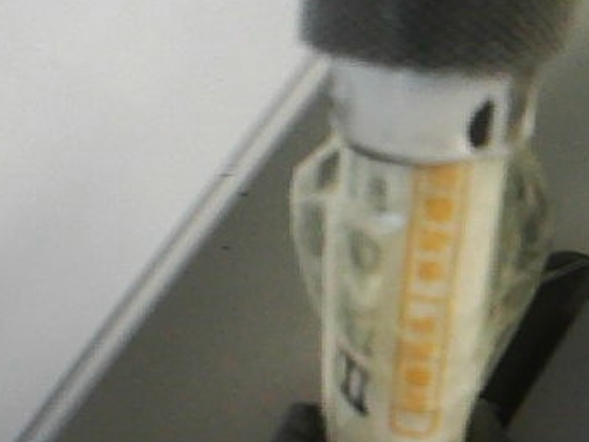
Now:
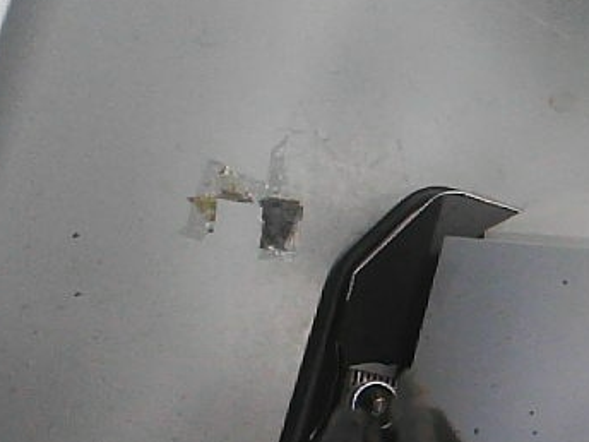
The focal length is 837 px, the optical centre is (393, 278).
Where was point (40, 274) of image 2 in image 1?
hidden
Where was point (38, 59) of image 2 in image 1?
hidden
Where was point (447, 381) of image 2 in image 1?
[558, 433]
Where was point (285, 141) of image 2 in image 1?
hidden
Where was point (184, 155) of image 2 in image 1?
hidden
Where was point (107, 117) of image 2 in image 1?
hidden
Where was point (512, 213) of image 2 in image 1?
out of view
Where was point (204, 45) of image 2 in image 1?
hidden
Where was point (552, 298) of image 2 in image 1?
out of view
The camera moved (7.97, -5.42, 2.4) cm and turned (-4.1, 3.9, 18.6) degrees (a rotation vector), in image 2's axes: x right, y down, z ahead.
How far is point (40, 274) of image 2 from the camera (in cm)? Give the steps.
Same point in image 1: hidden, so can't triangulate
Depth ≈ 92.9 cm
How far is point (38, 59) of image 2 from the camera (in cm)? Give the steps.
Same point in image 1: hidden, so can't triangulate
Depth ≈ 96.1 cm
